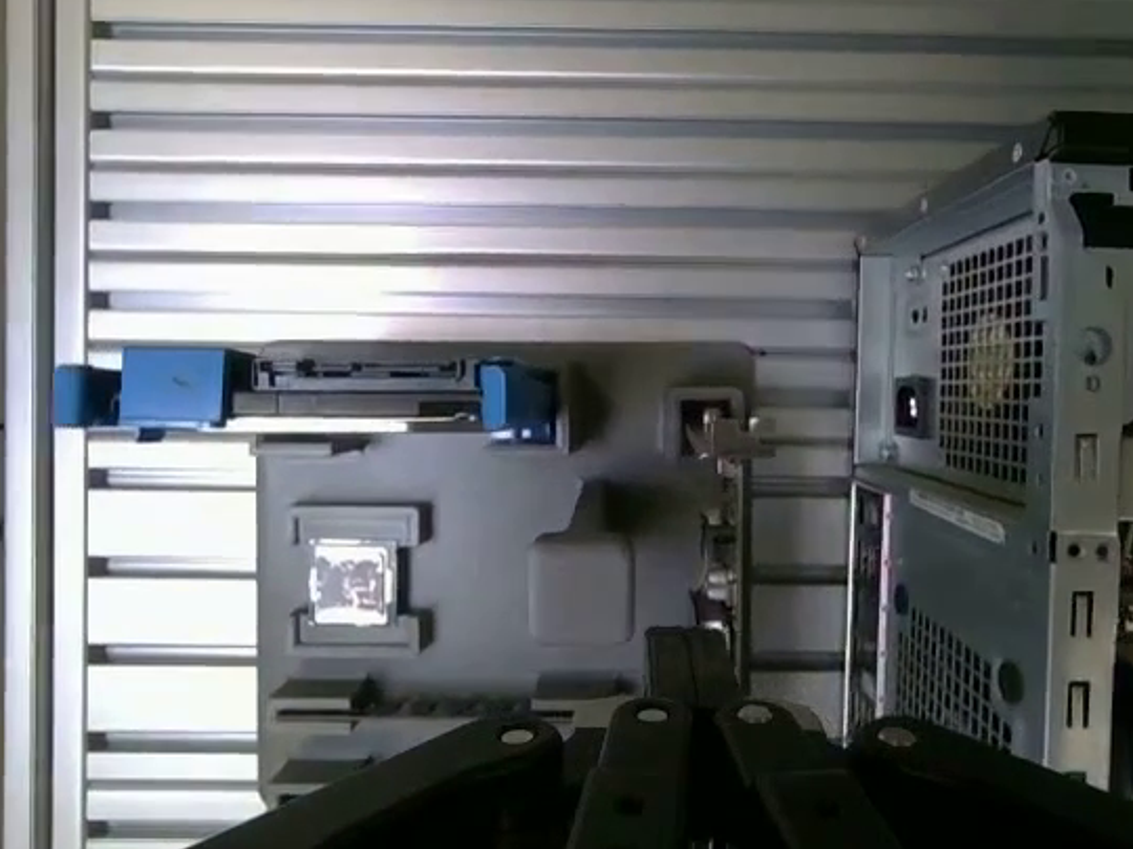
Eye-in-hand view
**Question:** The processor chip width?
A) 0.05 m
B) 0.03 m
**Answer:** B) 0.03 m

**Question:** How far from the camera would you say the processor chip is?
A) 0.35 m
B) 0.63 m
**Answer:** A) 0.35 m

